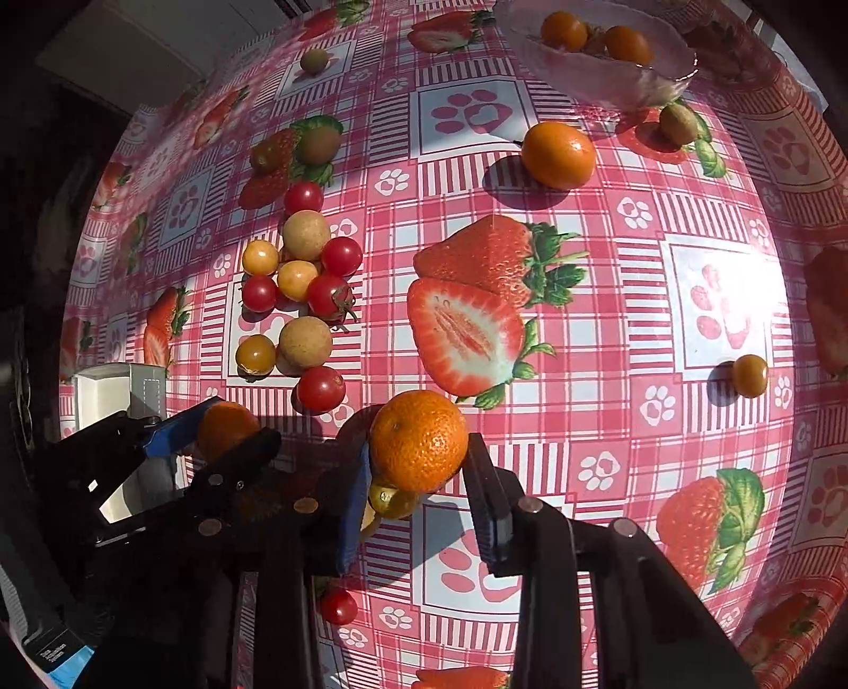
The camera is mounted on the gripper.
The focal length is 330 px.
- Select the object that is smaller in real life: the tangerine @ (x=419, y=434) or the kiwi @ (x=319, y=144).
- The kiwi
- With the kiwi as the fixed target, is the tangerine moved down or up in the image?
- Up
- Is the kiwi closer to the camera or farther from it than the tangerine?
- Farther
